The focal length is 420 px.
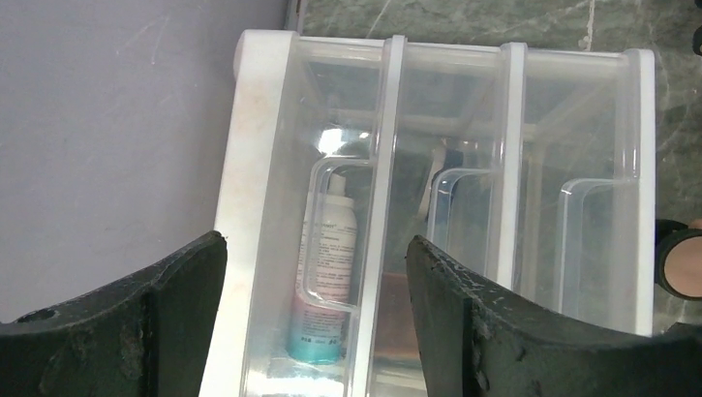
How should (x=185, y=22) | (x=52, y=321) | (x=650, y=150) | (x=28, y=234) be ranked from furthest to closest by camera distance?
(x=185, y=22)
(x=650, y=150)
(x=28, y=234)
(x=52, y=321)

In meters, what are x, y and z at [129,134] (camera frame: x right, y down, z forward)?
(-0.119, -0.035, 0.217)

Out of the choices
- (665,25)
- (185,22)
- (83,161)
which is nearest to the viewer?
(83,161)

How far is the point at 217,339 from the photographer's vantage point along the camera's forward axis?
0.716 feet

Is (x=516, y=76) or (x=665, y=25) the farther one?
(x=665, y=25)

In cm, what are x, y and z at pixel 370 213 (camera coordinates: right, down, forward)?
(1.0, 0.8, 22.5)

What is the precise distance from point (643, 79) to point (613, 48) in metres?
0.22

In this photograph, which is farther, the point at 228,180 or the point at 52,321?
the point at 228,180

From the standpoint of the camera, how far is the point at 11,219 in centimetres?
15.5

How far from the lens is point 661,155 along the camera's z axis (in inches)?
15.09

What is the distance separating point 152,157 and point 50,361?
20.5 centimetres

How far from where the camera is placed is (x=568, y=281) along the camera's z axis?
219 mm

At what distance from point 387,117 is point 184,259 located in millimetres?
148

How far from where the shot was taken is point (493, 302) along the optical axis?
8.7cm

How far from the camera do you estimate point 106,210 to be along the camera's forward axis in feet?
0.68

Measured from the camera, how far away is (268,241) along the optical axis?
236 mm

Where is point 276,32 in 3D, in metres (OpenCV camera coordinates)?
(-0.045, -0.099, 0.245)

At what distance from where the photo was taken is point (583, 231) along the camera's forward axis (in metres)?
0.23

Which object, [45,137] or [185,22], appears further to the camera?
[185,22]

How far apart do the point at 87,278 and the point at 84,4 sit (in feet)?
0.42

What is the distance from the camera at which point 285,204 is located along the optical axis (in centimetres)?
25.1

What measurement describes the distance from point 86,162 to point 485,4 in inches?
15.13

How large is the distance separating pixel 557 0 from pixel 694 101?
0.15 m
